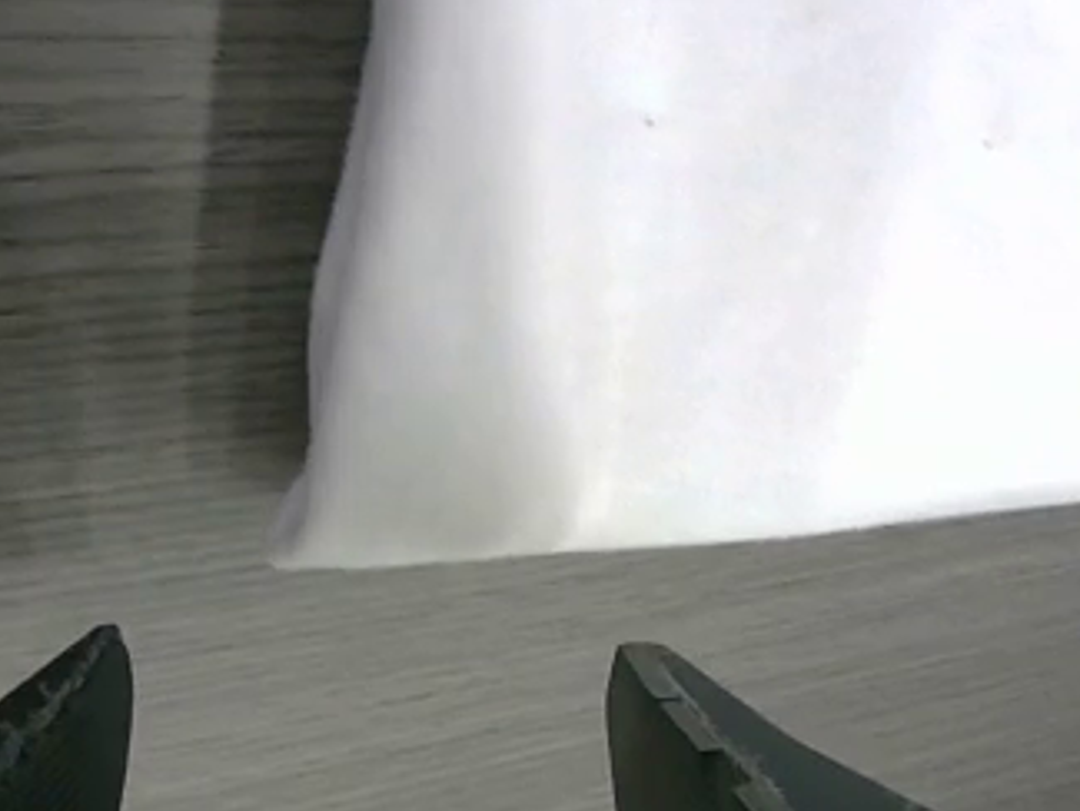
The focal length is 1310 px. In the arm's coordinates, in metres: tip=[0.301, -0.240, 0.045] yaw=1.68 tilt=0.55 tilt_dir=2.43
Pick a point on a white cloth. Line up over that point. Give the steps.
White cloth: pixel (905, 114)
Going straight down, the gripper lands at: (285, 538)
Error right in the image ~ 0.066 m
Error up in the image ~ 0.056 m
Image right, in the arm's axes = (cos(yaw), sin(yaw)) = (cos(1.68), sin(1.68)) = (-0.109, 0.994)
Image up, in the arm's axes = (-sin(yaw), cos(yaw)) = (-0.994, -0.109)
Move = error right * image right + error up * image up = 0.066 * (-0.109, 0.994) + 0.056 * (-0.994, -0.109) = (-0.063, 0.060) m
Goal = tip + move = (0.301, -0.240) + (-0.063, 0.060) = (0.238, -0.180) m
Distance to move = sqrt((-0.063)**2 + 0.060**2) = 0.087 m
Lined up to begin with (within 0.02 m)? 0.087 >= 0.02, so no
